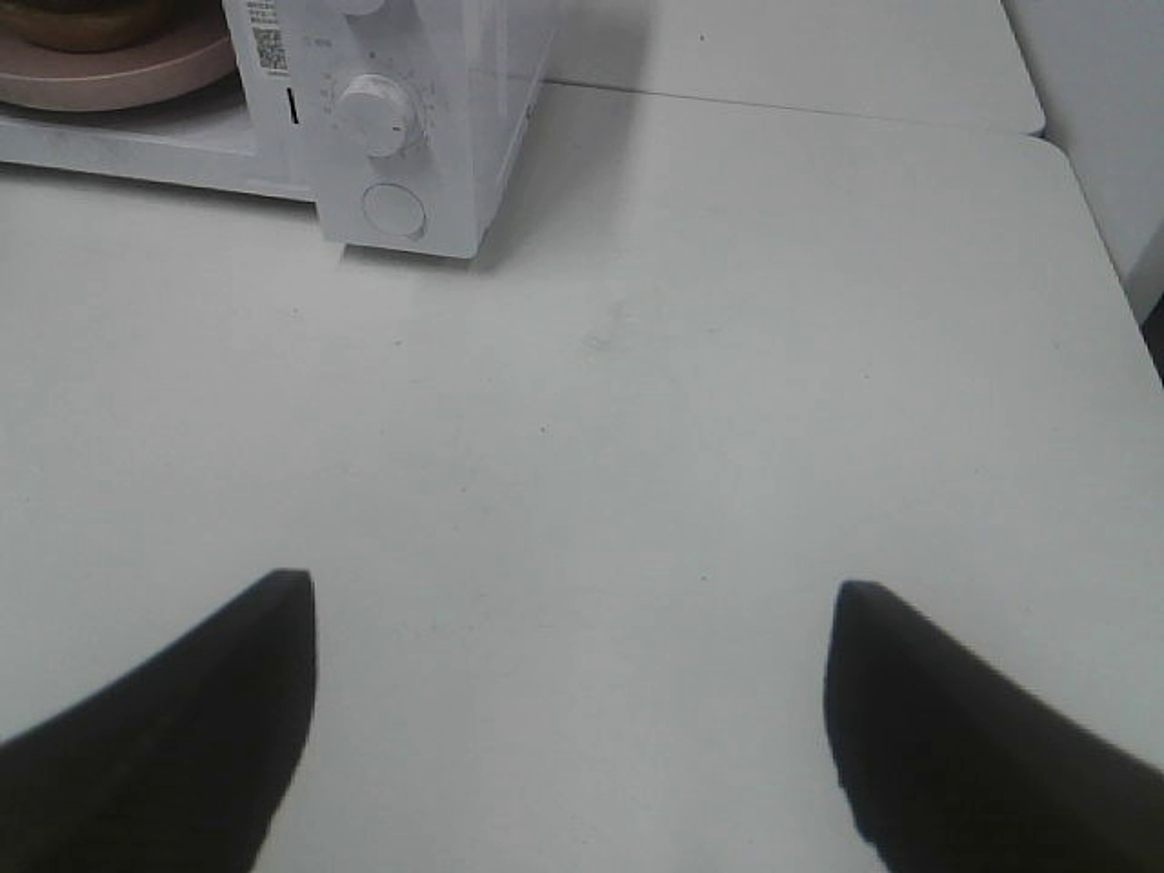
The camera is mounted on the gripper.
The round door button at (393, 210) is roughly 35 millimeters across.
